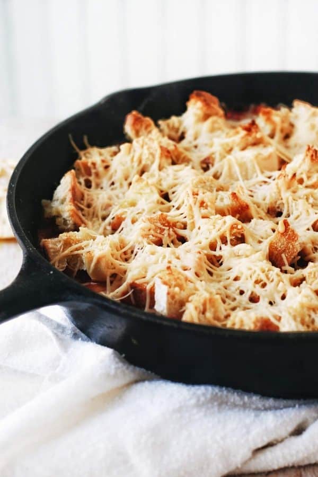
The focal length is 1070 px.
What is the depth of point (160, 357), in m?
0.482
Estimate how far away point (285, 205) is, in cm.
55.2
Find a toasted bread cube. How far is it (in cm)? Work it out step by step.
Position in the image: (65, 204)
Opposite edges: (63, 230), (69, 170)
Size in pixels = √((69 - 63)² + (230 - 170)²) = 60 px
Physical size ≈ 3.2 cm
Distance from the camera = focal length × physical size / size in pixels = 1070 × 3.2 / 60 = 57.1 cm
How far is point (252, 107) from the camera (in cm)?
70.9
